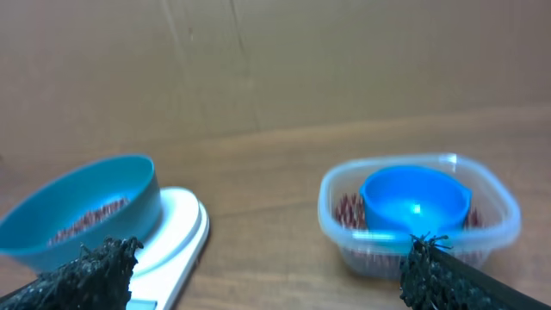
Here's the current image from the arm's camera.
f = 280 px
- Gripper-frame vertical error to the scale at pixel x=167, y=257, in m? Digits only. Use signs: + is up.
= -0.156
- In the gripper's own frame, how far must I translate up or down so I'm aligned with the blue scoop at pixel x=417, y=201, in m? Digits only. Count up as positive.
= -0.091
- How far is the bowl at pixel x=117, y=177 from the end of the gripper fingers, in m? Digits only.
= 0.367
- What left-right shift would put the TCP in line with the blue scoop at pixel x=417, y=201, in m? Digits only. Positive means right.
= 0.147
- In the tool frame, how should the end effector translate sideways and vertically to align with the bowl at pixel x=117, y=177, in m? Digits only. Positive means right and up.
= [-0.220, -0.121]
